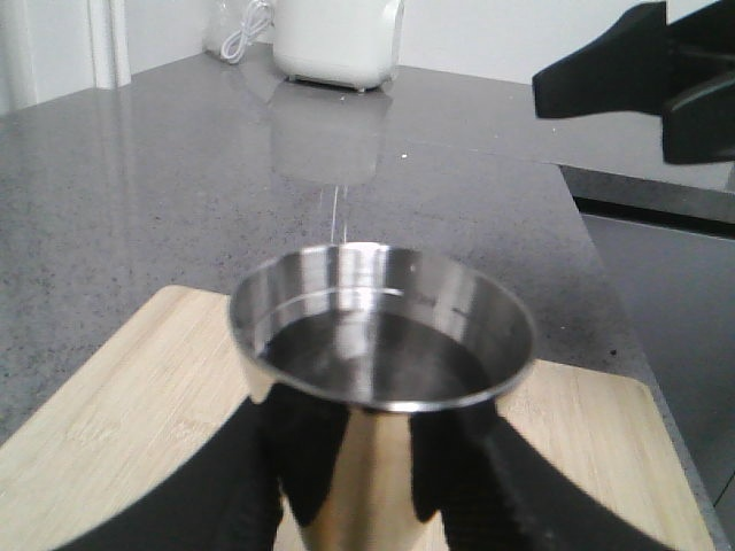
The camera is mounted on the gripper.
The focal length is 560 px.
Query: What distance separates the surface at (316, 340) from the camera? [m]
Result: 0.097 m.
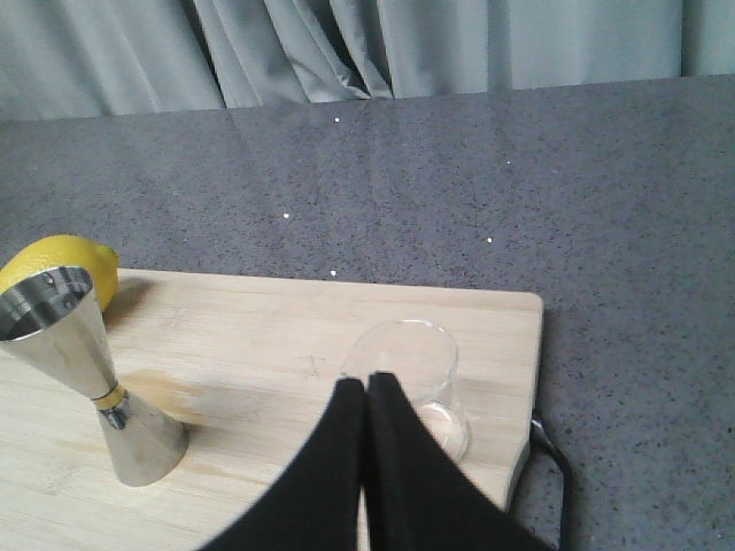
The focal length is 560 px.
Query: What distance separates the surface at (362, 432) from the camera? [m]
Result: 0.090 m.
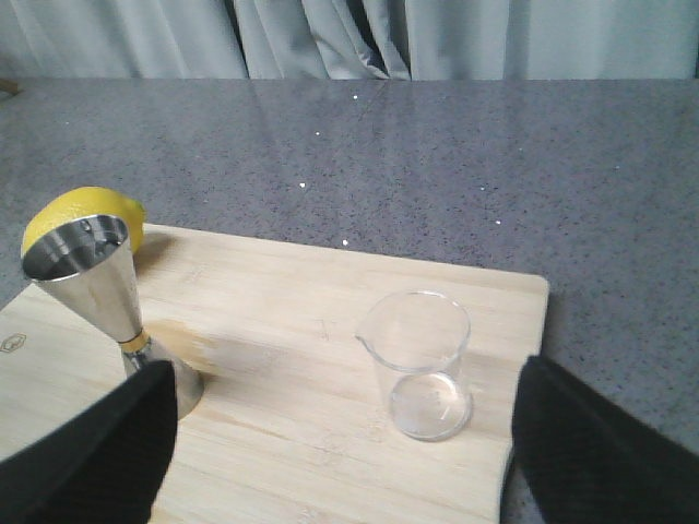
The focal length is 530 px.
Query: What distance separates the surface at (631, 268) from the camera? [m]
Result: 0.363 m.
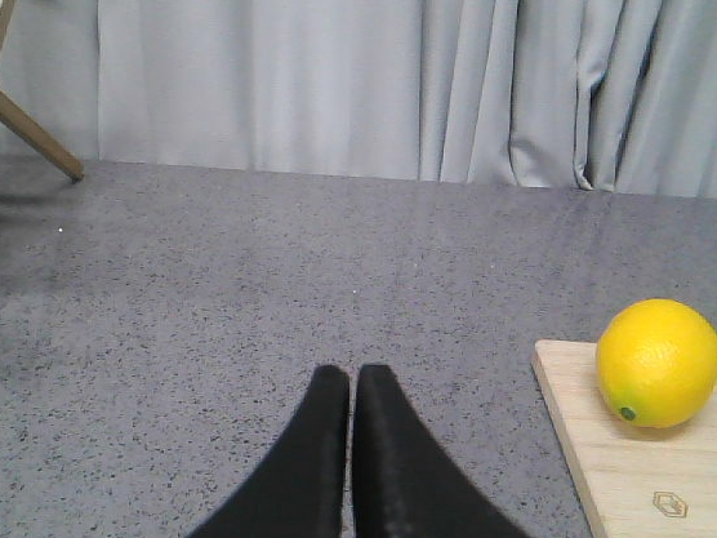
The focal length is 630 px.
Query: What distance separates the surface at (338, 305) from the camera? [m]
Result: 0.502 m.
